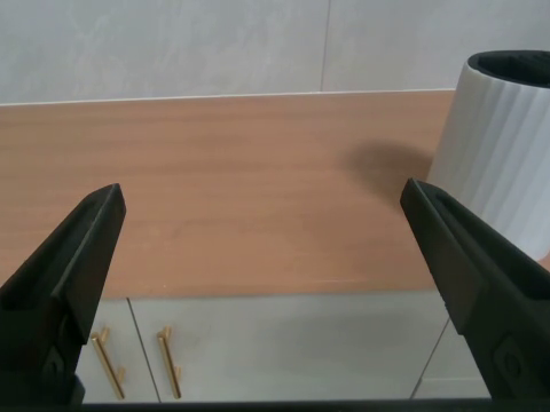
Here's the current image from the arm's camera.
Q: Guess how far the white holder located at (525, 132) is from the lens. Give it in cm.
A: The camera is 35.4 centimeters from the white holder located at (525, 132).
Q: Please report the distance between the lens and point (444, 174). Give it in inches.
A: 17.0 inches from the camera.
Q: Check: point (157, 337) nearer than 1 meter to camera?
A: yes
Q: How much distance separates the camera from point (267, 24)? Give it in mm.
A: 803 millimeters.
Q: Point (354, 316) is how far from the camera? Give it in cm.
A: About 44.7 centimeters.
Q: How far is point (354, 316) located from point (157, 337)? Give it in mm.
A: Just about 233 millimeters.
